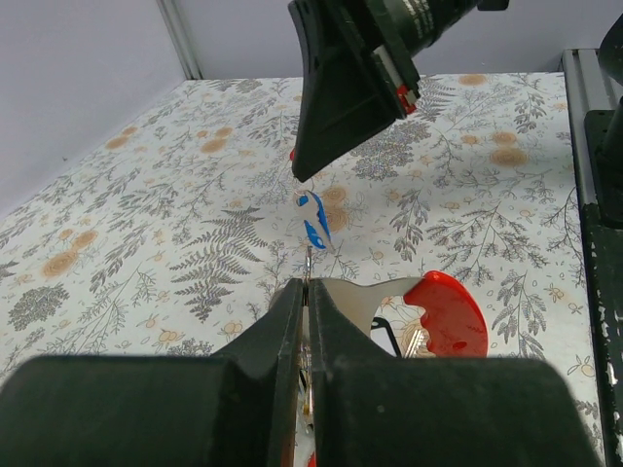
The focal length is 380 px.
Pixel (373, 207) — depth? 40.6 centimetres
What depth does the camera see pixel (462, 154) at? 44.7 centimetres
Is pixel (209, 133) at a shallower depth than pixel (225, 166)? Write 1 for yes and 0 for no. 0
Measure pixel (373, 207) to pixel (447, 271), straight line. 11.2 centimetres
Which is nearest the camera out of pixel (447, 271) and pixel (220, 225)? pixel (447, 271)
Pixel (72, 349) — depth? 34.0 centimetres
